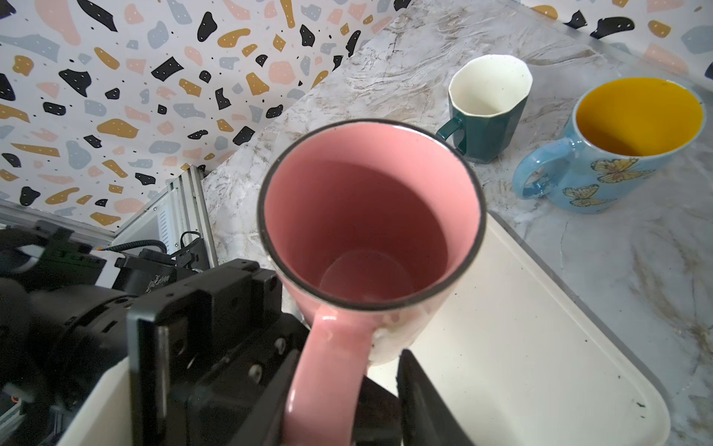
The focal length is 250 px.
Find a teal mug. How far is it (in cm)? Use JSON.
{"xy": [488, 89], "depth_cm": 32.0}
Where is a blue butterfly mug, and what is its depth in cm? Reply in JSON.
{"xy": [635, 121], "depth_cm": 24.7}
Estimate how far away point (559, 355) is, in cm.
26.7
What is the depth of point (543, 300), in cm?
28.7
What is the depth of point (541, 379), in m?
0.265
